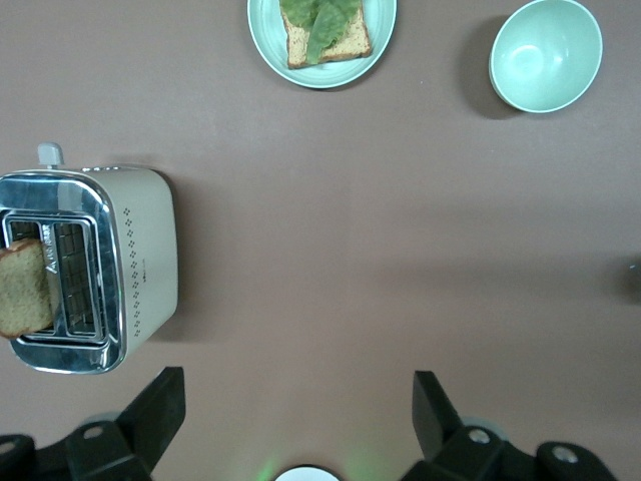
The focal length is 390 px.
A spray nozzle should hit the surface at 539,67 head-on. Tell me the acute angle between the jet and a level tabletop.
Roughly 78°
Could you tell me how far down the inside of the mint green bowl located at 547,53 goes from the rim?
Roughly 42 millimeters
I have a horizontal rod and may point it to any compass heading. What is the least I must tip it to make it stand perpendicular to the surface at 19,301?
Roughly 29°
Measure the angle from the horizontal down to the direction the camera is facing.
Roughly 77°
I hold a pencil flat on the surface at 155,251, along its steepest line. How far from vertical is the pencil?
Roughly 1°
